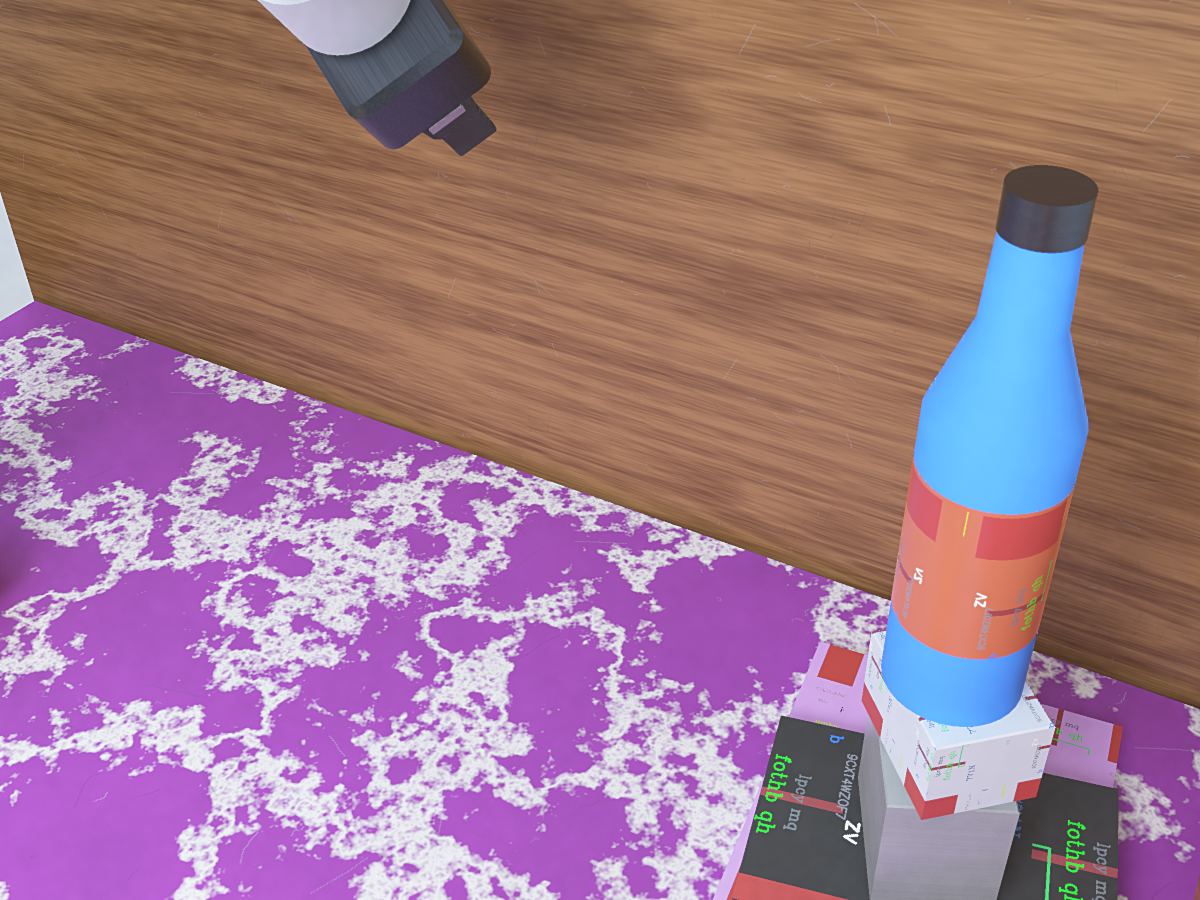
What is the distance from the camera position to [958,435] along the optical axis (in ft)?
1.595

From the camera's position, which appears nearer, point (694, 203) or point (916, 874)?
point (916, 874)

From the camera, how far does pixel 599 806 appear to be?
704 millimetres

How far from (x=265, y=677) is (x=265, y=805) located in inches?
3.61

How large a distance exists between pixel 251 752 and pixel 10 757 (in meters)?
0.130

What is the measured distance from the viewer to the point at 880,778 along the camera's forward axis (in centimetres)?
61.2

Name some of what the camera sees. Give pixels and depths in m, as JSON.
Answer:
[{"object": "bottle", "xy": [994, 467], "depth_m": 0.483}]

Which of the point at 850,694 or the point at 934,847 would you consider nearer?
the point at 934,847

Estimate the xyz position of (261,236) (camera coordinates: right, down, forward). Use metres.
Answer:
(-0.234, -0.148, 0.941)

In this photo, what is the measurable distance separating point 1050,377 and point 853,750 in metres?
0.296

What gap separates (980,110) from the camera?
25.01 inches

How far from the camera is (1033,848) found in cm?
65.5

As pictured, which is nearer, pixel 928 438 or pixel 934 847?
pixel 928 438

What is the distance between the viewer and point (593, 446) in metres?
0.889

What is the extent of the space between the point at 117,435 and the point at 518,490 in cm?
29.6

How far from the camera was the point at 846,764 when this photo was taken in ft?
2.288

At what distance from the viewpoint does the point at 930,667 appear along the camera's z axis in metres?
0.550

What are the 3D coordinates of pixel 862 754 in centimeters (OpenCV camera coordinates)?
(13.0, 15.1, 67.5)
